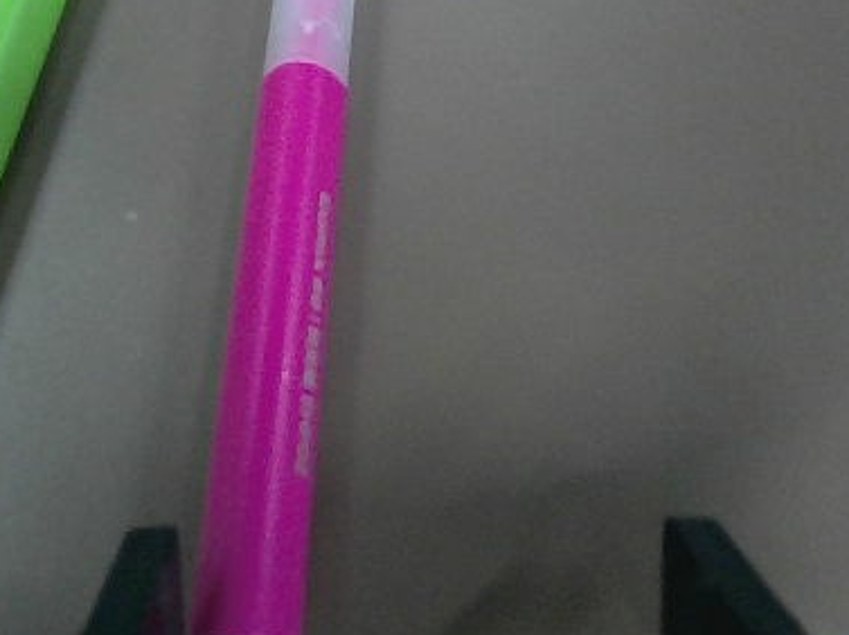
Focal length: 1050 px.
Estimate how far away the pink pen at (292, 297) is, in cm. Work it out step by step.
True size ~ 1.5 cm
Edges: (234, 293), (328, 301)
Size in pixels = sqrt((328 - 234)**2 + (301 - 293)**2) = 94 px
Depth = focal length * true size / size in pixels = 1050 * 1.5 / 94 = 16.8 cm
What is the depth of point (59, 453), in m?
0.17
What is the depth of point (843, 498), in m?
0.16
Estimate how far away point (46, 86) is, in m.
0.20
